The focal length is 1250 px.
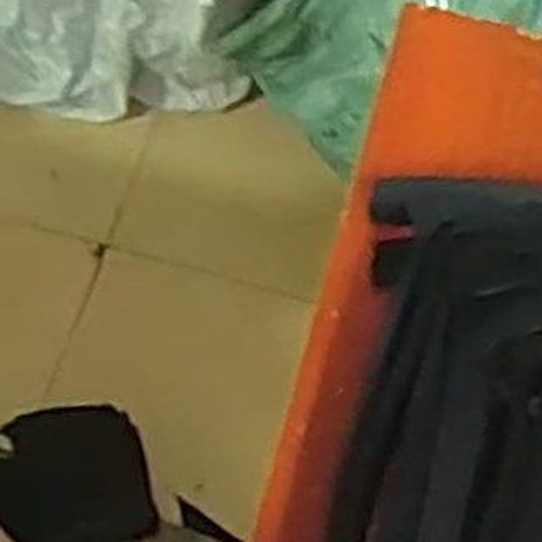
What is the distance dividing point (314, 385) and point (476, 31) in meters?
0.201

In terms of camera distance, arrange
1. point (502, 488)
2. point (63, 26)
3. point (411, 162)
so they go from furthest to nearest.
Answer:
point (63, 26) > point (411, 162) > point (502, 488)

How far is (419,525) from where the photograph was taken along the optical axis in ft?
1.678

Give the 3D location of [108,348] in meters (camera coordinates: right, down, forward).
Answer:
(-0.202, 0.096, 1.604)

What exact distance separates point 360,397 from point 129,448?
2.939 ft

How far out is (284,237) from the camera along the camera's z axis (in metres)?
1.603

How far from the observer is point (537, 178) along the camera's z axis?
57.9cm

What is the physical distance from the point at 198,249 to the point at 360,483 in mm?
1100

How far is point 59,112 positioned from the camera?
1642 millimetres

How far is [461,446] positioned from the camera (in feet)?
1.718

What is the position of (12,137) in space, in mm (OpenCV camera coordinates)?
(-333, -174, 1639)

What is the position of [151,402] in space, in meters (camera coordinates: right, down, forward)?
(-0.146, 0.161, 1.578)

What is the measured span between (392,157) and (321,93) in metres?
0.829

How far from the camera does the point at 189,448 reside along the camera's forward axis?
1558 mm

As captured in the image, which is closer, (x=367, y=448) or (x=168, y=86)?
(x=367, y=448)

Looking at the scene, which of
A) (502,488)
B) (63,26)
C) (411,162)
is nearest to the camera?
(502,488)

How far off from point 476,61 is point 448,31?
23mm

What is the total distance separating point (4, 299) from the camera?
161.0cm

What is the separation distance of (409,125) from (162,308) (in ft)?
3.416

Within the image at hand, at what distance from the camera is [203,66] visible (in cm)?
157.8

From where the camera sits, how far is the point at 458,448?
524mm

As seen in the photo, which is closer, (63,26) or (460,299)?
(460,299)

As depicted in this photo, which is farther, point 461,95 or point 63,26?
point 63,26
